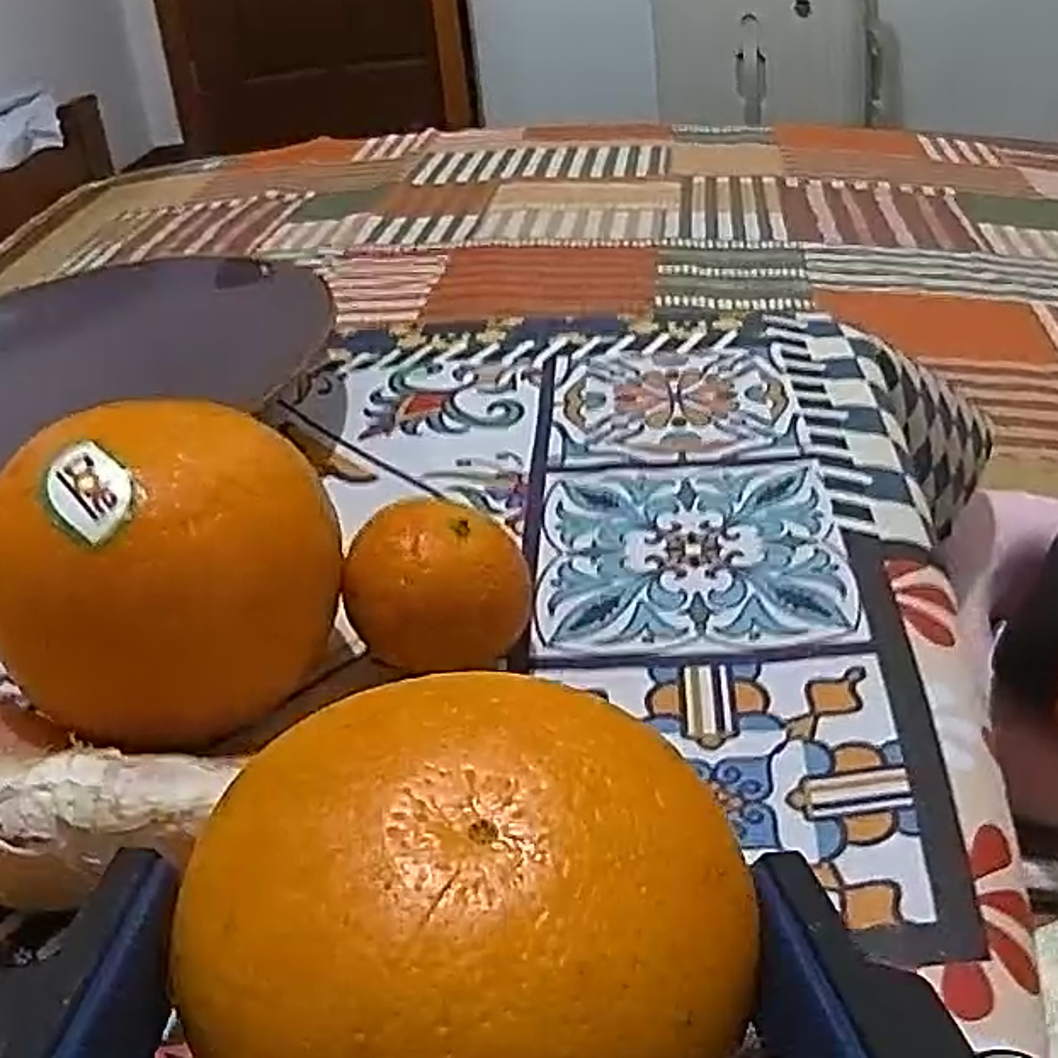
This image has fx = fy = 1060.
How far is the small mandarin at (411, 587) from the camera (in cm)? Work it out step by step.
Physical size ≈ 3.3 cm
Edges: (342, 587), (531, 587)
Apparent size = 531 - 342 = 189 px
Depth = focal length * physical size / apparent size = 1060 * 3.3 / 189 = 18.5 cm
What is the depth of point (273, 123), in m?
2.634
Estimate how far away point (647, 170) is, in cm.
104.0
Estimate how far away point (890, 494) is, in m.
0.217
